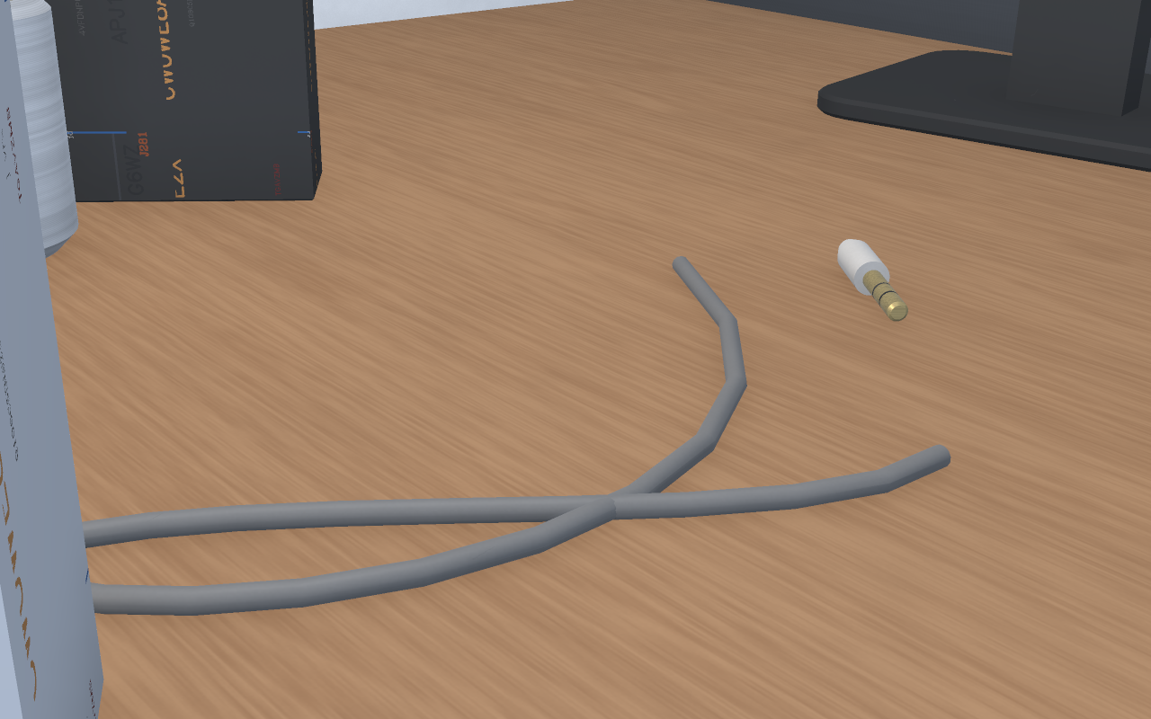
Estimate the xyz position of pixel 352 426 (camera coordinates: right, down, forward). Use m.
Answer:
(-0.055, 0.017, 0.344)

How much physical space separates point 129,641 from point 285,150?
28.9cm

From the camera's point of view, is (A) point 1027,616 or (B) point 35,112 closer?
(A) point 1027,616

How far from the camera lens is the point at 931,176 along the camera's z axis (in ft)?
1.875

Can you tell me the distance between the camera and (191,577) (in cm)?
27.9

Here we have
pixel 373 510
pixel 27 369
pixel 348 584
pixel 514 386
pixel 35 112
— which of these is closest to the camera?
pixel 27 369

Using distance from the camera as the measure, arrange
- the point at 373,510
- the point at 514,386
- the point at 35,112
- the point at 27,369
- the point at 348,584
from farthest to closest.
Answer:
the point at 35,112, the point at 514,386, the point at 373,510, the point at 348,584, the point at 27,369

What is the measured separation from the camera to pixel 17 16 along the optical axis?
422 millimetres

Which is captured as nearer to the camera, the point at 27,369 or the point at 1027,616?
the point at 27,369

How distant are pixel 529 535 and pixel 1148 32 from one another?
482 millimetres

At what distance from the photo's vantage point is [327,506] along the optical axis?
29.6 centimetres

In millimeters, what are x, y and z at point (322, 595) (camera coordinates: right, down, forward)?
(-49, 46, 268)

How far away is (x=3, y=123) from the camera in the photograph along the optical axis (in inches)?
7.41

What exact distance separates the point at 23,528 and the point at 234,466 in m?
0.141

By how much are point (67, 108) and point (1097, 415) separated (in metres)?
0.365

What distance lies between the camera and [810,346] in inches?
15.68

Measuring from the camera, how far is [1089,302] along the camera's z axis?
1.431 ft

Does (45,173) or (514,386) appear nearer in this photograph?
(514,386)

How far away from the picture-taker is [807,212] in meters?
0.521

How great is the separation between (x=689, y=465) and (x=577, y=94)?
416 mm

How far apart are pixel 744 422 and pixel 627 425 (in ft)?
0.098

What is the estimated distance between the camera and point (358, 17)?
93.1 centimetres

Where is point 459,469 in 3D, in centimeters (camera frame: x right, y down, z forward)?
(-2.7, 2.6, 32.4)
